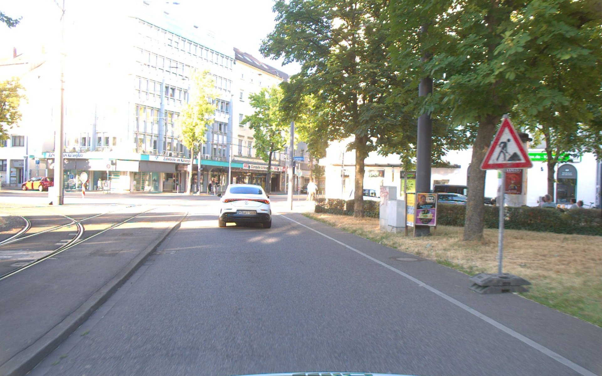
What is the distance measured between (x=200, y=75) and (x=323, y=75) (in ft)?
130

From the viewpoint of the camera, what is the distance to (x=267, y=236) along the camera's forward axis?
48.1 ft

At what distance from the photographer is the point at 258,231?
1610 centimetres

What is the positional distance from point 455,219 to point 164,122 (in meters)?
46.7

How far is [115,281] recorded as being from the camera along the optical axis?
753 centimetres

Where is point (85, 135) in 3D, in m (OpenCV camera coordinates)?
(-25.15, -5.35, 57.67)

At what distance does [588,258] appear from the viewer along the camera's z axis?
9.49 metres

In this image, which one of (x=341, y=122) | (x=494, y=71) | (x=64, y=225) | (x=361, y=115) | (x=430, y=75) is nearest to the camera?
(x=494, y=71)

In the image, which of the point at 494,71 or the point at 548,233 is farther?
the point at 548,233

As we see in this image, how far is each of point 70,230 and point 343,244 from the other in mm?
7791

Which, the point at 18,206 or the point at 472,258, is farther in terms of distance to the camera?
the point at 18,206

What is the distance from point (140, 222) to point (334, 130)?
895 cm

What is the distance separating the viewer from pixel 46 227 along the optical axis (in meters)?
15.1

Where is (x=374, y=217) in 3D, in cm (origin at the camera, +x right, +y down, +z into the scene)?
(281, 129, 2070)

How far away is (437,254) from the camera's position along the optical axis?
10.9 meters

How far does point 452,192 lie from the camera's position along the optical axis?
101 ft

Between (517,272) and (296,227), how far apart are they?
10.4 m

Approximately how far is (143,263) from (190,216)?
1190 centimetres

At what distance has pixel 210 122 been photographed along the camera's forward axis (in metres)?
58.1

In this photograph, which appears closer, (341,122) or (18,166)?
(341,122)

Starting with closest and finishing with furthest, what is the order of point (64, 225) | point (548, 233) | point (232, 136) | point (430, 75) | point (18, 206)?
1. point (430, 75)
2. point (548, 233)
3. point (64, 225)
4. point (18, 206)
5. point (232, 136)

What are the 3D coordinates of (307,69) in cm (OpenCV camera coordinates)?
(5, -443, 2039)

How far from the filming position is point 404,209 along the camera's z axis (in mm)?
15217
